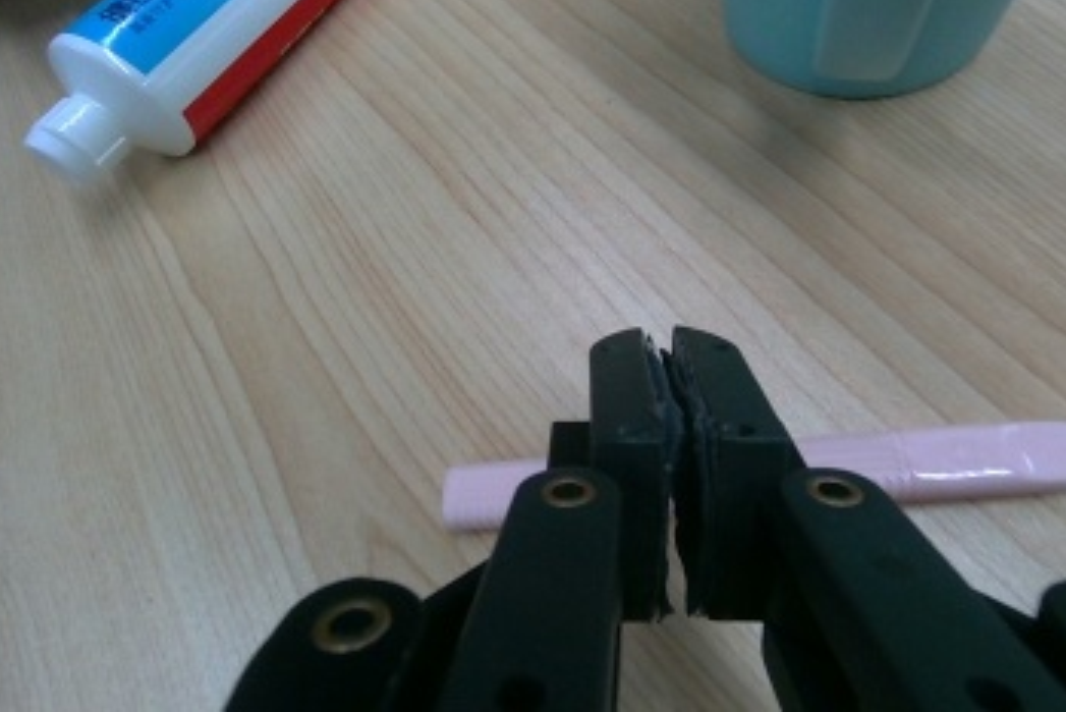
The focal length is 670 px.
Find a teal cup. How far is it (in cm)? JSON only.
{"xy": [856, 38], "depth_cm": 12.6}
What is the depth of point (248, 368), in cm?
15.5
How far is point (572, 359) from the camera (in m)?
0.143
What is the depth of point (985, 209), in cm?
14.6
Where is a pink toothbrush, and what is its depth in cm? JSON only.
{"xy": [1021, 459], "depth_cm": 12.0}
